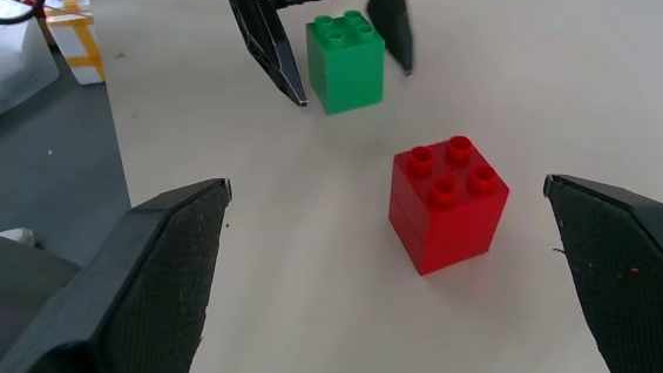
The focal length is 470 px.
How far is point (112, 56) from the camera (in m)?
0.272
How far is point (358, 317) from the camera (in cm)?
16.1
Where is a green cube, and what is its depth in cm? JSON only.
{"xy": [345, 47], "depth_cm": 21.9}
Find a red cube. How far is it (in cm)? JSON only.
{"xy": [450, 196], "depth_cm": 15.1}
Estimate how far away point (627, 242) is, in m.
0.075
